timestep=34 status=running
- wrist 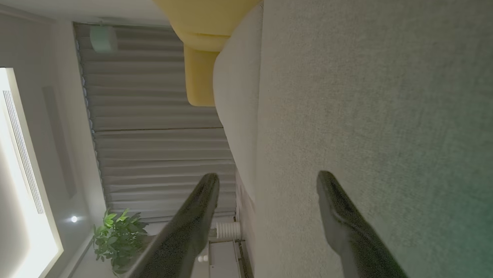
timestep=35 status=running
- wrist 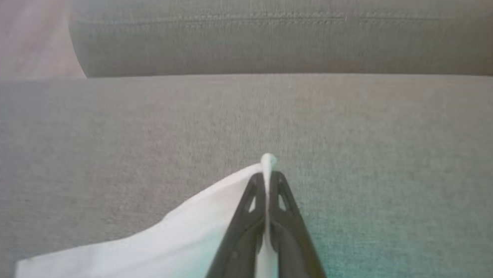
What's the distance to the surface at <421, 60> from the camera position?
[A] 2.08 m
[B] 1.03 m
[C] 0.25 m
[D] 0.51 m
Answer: [C] 0.25 m
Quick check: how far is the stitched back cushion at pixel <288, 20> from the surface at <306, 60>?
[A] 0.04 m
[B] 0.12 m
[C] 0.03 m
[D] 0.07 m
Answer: [A] 0.04 m
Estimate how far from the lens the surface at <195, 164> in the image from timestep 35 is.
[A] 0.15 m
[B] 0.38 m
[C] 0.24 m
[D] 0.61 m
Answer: [A] 0.15 m
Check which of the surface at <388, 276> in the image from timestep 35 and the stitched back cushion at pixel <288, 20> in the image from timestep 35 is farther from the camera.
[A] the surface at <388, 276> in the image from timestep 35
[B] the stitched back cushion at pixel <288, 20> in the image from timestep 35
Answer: [B] the stitched back cushion at pixel <288, 20> in the image from timestep 35
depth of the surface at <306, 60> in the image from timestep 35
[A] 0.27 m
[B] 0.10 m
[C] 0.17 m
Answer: [A] 0.27 m
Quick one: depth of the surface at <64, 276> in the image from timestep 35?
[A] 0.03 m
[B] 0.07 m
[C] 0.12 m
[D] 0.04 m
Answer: [C] 0.12 m
